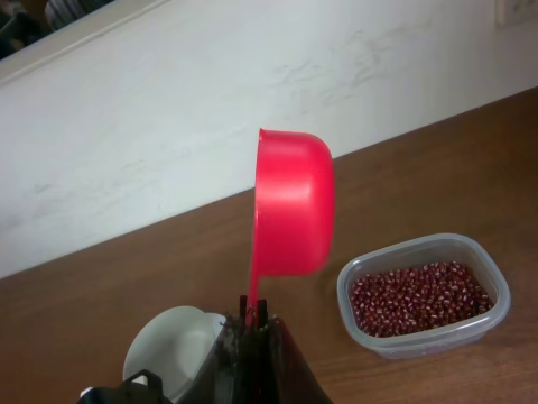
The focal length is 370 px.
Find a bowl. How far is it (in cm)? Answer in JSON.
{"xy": [437, 247], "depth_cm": 41.5}
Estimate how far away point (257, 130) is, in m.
0.672
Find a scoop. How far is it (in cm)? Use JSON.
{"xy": [293, 231], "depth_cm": 9.7}
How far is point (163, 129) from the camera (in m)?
0.662
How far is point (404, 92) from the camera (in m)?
0.640
